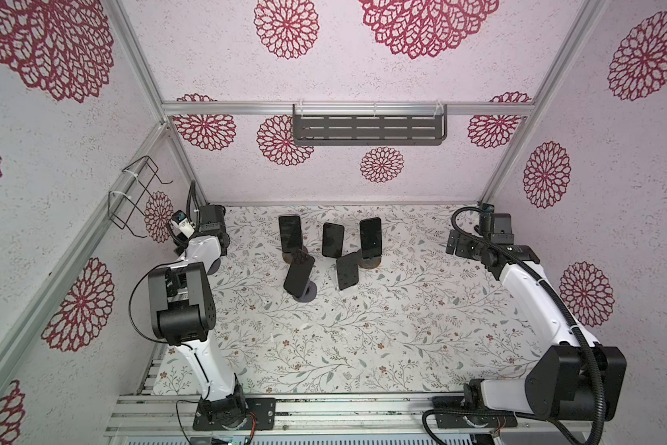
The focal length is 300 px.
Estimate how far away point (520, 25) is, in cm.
79.2
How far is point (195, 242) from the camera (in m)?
0.664
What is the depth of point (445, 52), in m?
0.839
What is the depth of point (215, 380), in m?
0.608
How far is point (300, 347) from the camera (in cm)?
86.9
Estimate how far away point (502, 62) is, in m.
0.862
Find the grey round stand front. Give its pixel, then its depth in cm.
(310, 291), 98.4 cm
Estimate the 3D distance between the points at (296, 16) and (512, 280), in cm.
81.1
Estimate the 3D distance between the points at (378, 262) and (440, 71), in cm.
63.4
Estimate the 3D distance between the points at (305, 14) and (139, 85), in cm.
52.4
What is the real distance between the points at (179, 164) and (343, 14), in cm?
74.1
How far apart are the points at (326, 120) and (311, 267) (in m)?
0.473
